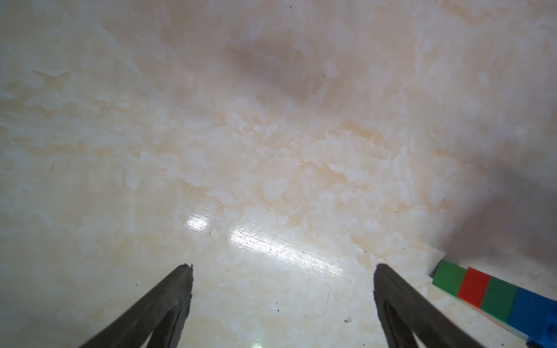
Q1. Depth order question: does the point at (389, 179) come after the point at (340, 22) going away from the camera?
A. No B. Yes
A1. B. Yes

Q2. What's the straight distance from the point at (260, 238) over to the green block near (494, 292)?
A. 22.4 cm B. 14.1 cm C. 35.8 cm D. 57.2 cm
A2. A. 22.4 cm

Q3. Which is further into the scene, the green block near (494, 292) or the point at (445, 223)?
A. the point at (445, 223) B. the green block near (494, 292)
A3. A. the point at (445, 223)

Q4. Looking at this photo, what's the depth of the point at (493, 326)?
A. 27.2 cm B. 43.9 cm
A4. A. 27.2 cm

Q5. How far away does the point at (414, 32) sit from the point where this was shot?
A. 53.4 cm B. 32.1 cm C. 89.0 cm D. 19.3 cm
A5. D. 19.3 cm

